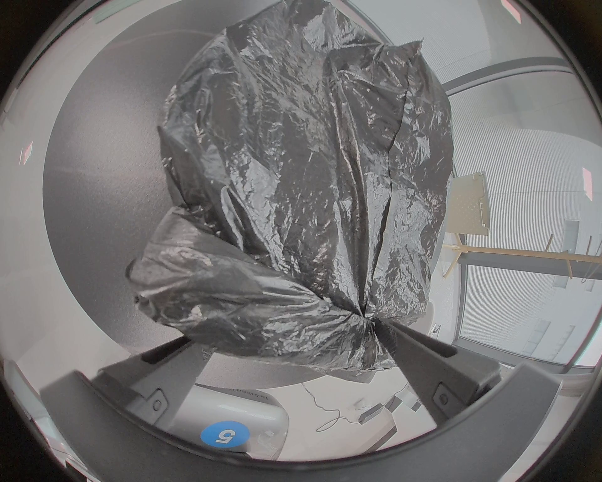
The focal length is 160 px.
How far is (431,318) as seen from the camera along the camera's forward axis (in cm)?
47.0
